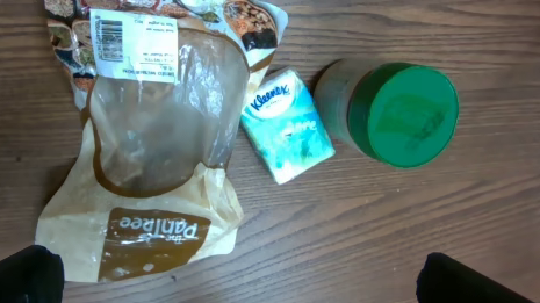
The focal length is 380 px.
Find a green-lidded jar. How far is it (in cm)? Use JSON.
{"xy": [387, 103], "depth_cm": 22.9}
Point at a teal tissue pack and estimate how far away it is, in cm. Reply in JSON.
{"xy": [280, 121], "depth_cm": 27.5}
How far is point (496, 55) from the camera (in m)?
0.336
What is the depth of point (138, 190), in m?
0.249
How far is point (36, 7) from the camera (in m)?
0.247
